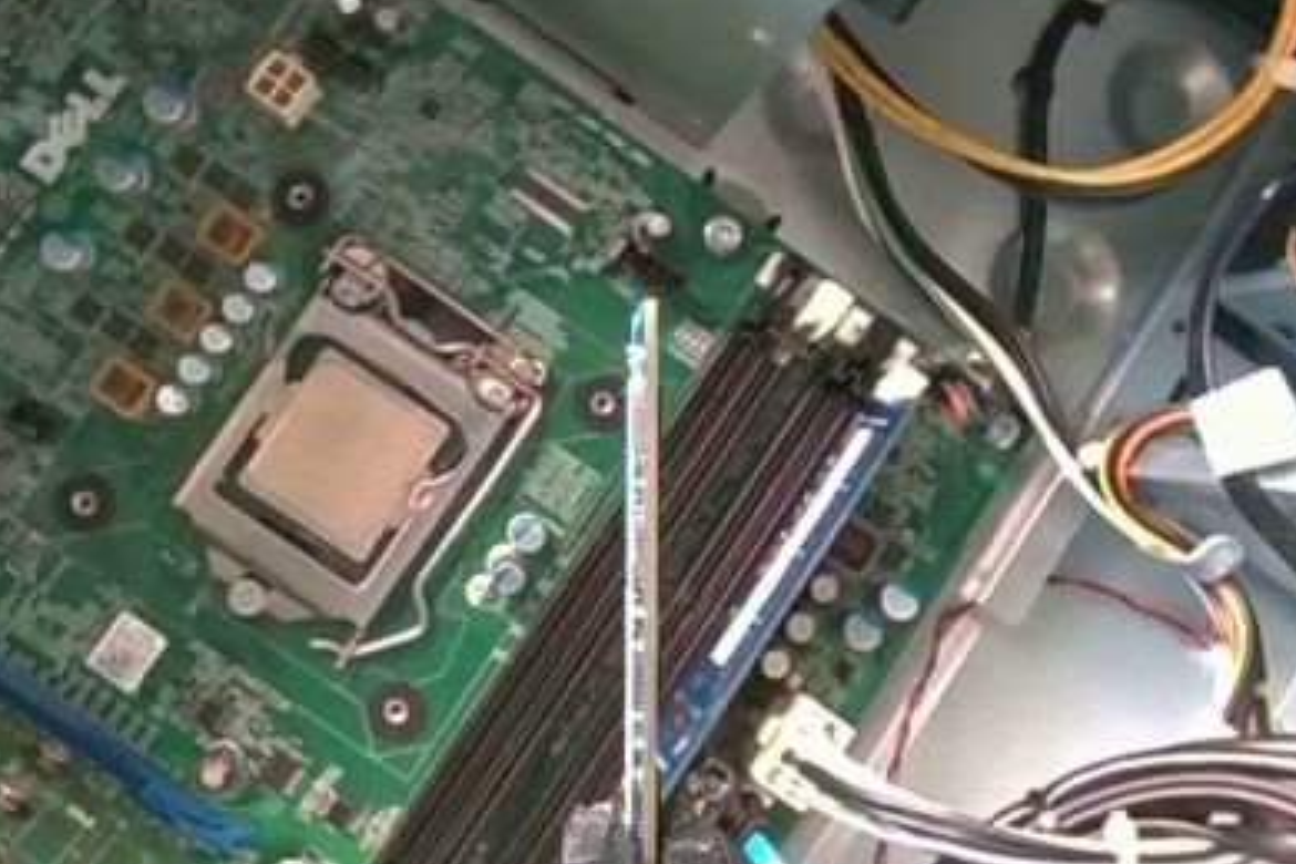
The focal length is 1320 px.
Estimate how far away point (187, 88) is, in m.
0.270
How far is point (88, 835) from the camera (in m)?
0.221
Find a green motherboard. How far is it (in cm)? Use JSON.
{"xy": [187, 407], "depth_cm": 26.1}
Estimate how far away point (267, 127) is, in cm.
27.1
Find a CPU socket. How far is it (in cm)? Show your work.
Location: (387, 413)
Endpoints: (263, 584), (457, 302)
Apparent span = sqrt((457 - 263)^2 + (584 - 302)^2) = 342 px
Physical span ≈ 6.8 cm
Depth = focal length * physical span / apparent span = 1320 * 6.8 / 342 = 26.2 cm
